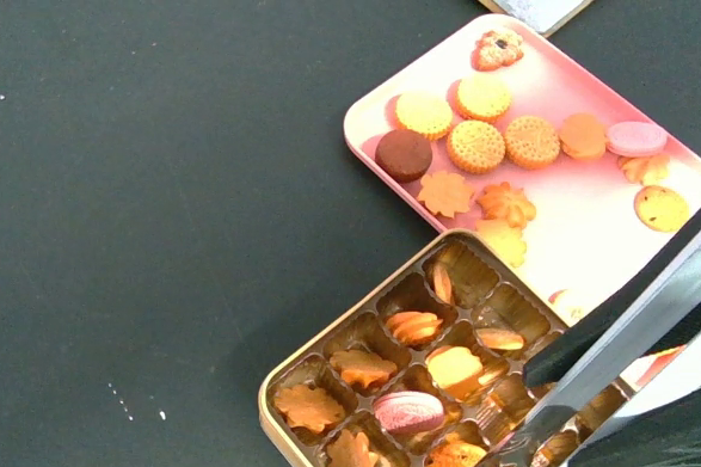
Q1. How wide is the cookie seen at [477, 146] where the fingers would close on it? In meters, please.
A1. About 0.049 meters across.

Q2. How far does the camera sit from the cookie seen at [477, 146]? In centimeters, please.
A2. 41.6 centimeters, roughly.

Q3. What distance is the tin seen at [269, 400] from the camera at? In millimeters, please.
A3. 297 millimeters or so.

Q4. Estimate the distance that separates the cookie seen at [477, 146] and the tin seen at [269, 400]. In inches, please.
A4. Estimated: 10.6 inches.

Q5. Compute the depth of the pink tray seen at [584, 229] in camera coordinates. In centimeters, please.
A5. Approximately 40.5 centimeters.

